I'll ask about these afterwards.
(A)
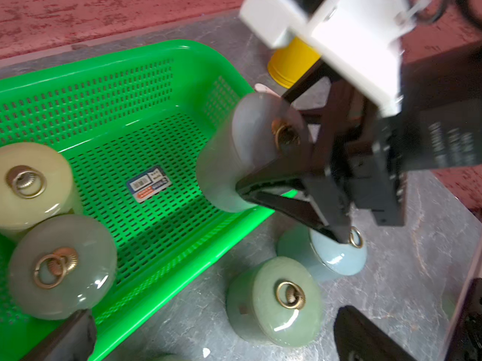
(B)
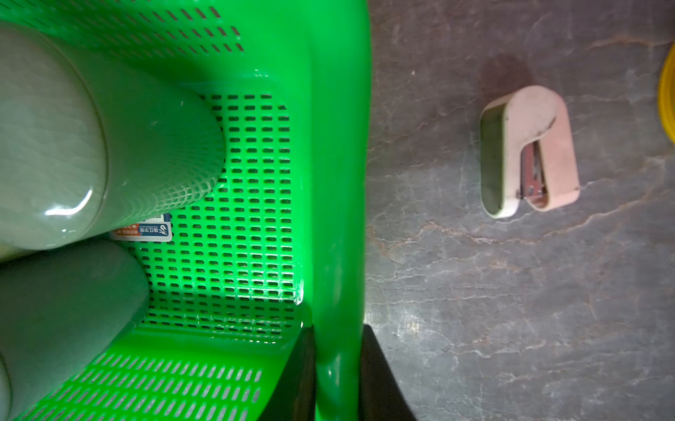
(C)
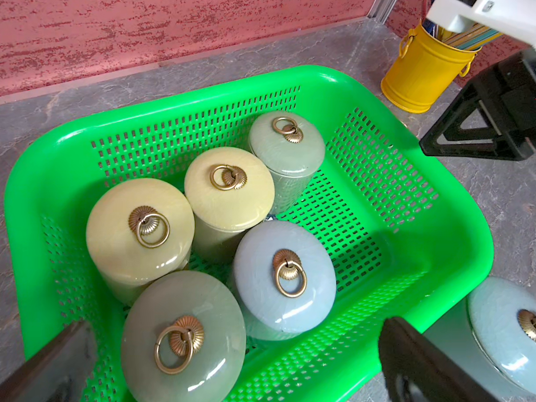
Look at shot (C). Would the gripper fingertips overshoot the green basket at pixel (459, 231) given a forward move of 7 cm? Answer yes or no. No.
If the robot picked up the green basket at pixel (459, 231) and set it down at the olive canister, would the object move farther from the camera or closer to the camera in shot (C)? closer
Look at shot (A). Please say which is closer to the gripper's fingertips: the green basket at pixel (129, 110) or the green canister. green canister
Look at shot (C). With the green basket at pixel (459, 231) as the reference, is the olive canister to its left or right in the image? left
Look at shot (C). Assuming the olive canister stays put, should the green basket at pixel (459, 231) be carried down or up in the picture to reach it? down
